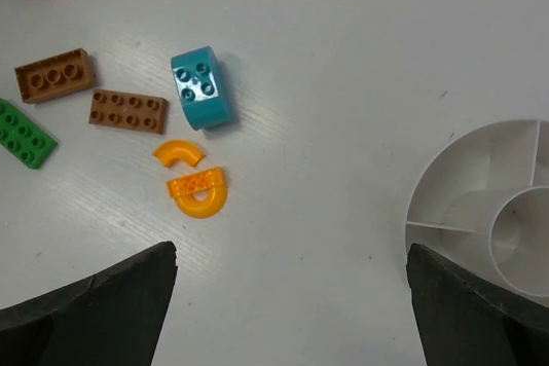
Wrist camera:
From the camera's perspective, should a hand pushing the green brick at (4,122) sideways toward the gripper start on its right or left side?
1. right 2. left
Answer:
2
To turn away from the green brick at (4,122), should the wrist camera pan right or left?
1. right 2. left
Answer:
1
